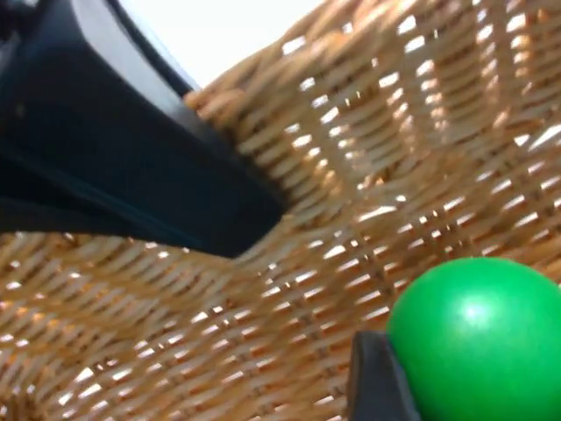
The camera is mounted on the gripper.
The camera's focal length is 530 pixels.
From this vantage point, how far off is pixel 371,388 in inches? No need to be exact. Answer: Around 4 inches.
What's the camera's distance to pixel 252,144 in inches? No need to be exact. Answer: Around 5 inches.
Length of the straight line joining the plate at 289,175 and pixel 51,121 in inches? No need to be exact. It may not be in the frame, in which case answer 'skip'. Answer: skip
